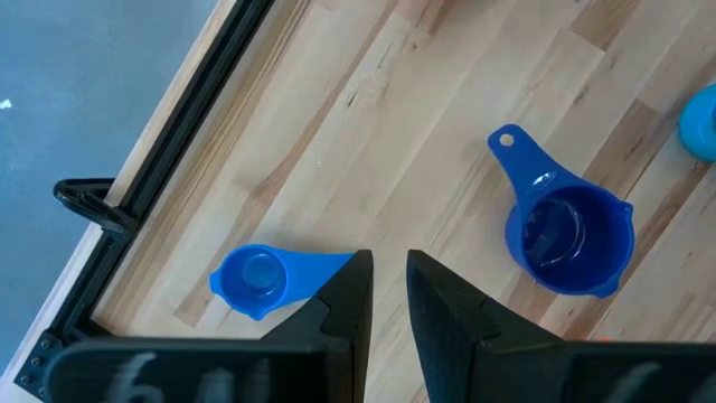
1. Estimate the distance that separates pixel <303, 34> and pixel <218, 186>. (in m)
Estimated: 0.160 m.
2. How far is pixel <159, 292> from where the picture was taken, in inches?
I'd estimate 13.8 in.
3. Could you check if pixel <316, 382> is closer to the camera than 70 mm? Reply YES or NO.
YES.
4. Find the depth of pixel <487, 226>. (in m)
Roughly 0.329 m from the viewpoint.
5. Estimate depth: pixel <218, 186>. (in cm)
It's about 34.0 cm away.
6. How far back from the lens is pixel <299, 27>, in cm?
Its depth is about 32.7 cm.
